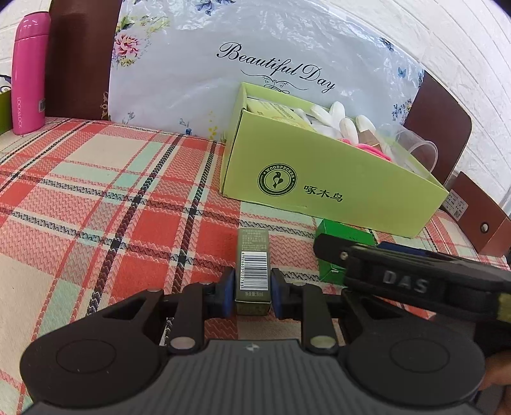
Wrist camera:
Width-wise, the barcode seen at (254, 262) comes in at 1.5 cm.
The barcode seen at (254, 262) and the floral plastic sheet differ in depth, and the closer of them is the barcode.
